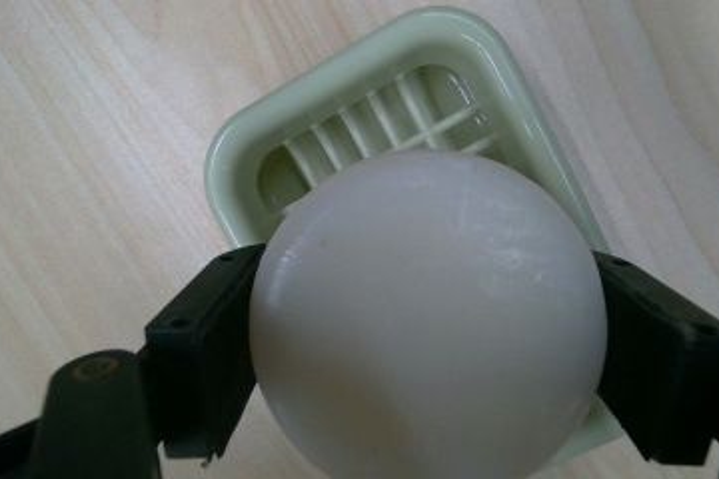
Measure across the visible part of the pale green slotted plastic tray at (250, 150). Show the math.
Physical size ≈ 7.8 cm
Opposite edges: (225, 126), (548, 129)
Size in pixels = √((548 - 225)² + (129 - 126)²) = 323 px
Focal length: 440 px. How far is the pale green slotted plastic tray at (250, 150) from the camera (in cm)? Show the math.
Depth = focal length × physical size / size in pixels = 440 × 7.8 / 323 = 10.6 cm
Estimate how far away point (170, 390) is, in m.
0.07
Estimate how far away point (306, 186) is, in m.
0.13
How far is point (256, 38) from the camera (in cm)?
13.6
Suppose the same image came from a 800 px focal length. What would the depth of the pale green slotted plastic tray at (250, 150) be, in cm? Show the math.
Depth = focal length × physical size / size in pixels = 800 × 7.8 / 323 = 19.3 cm
